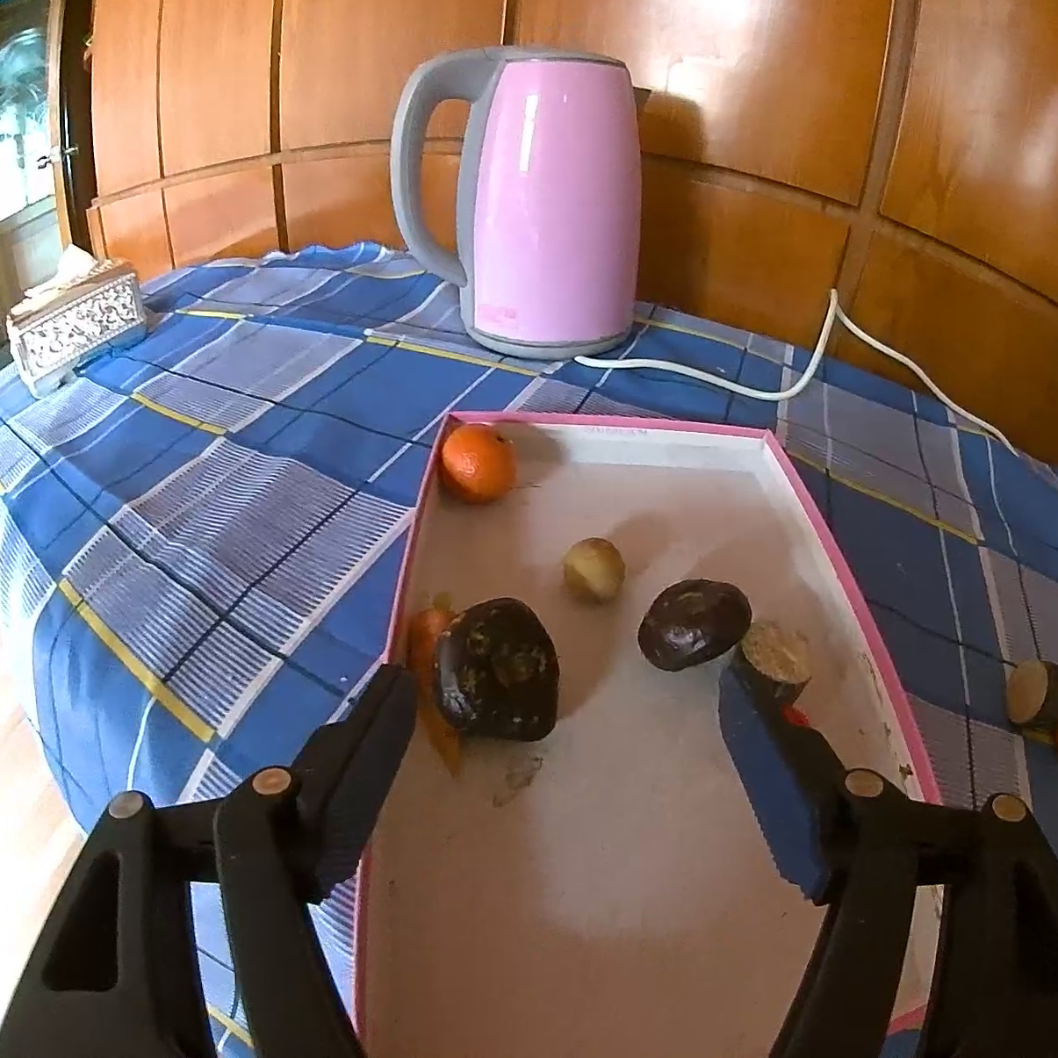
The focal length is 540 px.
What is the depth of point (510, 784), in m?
0.173
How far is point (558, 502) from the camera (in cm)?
28.3
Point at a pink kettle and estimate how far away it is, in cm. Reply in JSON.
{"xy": [543, 267], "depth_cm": 36.2}
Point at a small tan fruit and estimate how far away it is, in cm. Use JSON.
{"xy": [592, 564], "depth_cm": 22.6}
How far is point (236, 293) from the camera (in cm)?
54.2
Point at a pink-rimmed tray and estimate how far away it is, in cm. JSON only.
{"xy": [586, 893], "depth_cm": 14.6}
